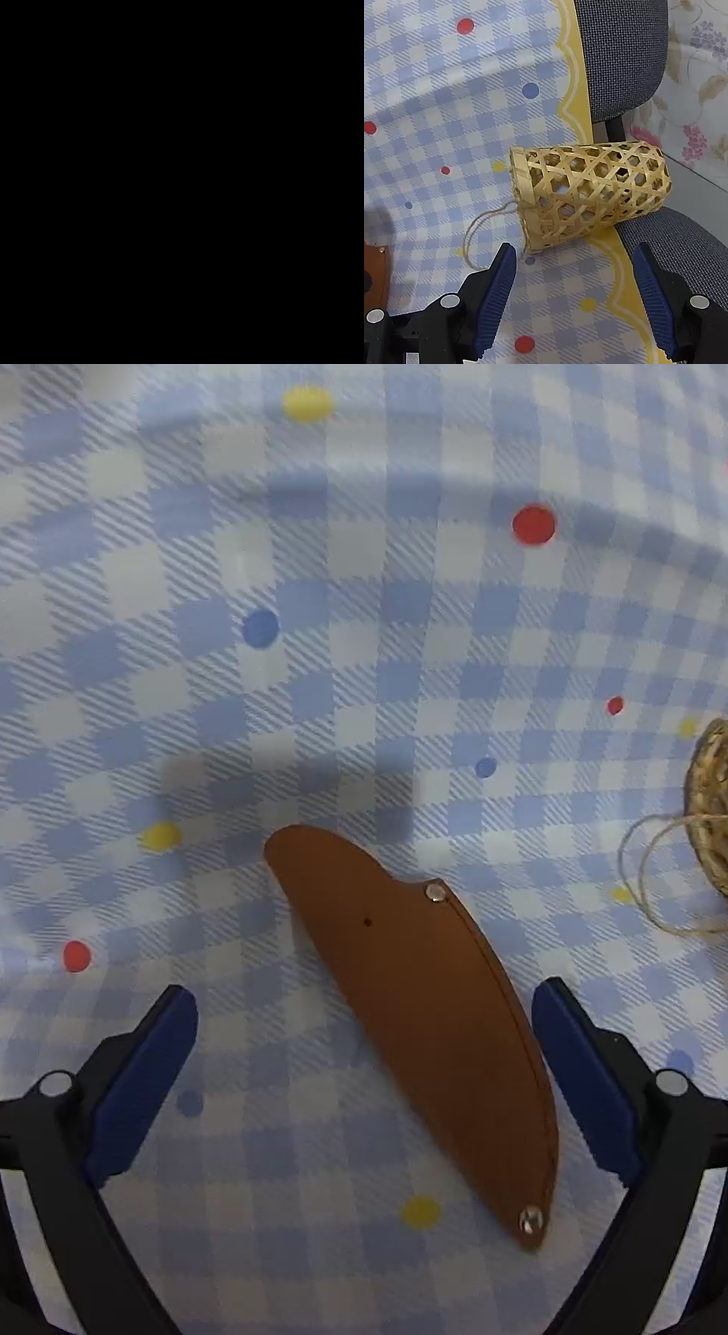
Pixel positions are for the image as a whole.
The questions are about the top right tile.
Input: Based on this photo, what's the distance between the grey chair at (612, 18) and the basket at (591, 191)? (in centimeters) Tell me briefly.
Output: Somewhere around 15.6 cm.
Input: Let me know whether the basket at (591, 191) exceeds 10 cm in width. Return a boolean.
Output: False
